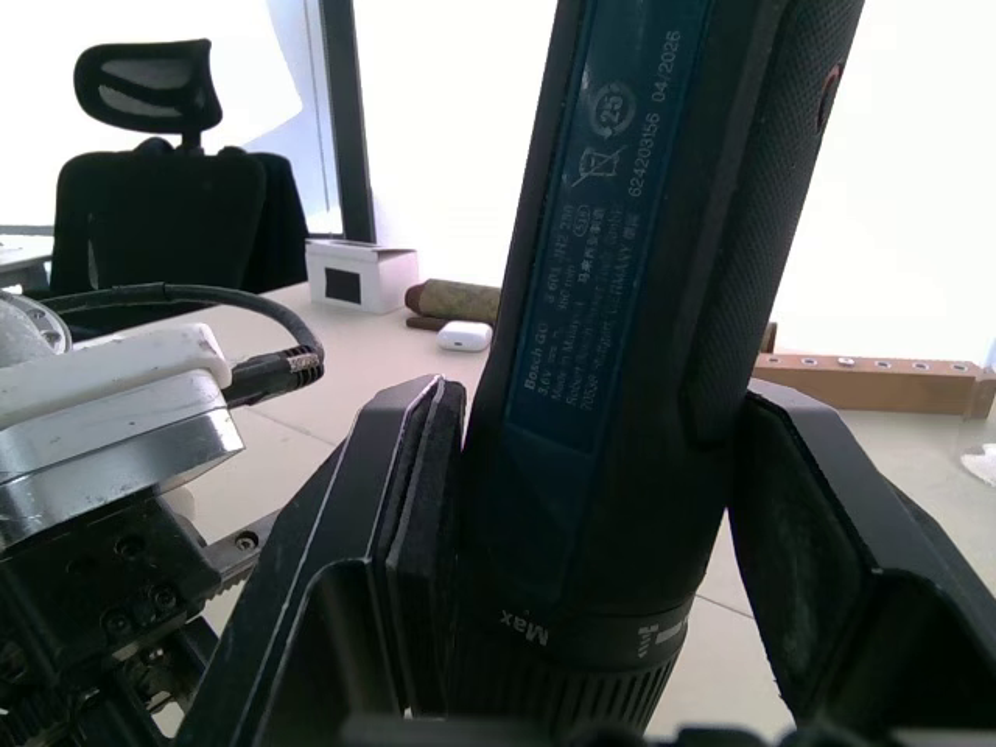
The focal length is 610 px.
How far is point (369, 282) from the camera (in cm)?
72.1
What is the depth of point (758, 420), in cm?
7.7
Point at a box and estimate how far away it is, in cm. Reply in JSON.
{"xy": [350, 273], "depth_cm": 72.7}
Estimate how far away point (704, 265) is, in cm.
6.5
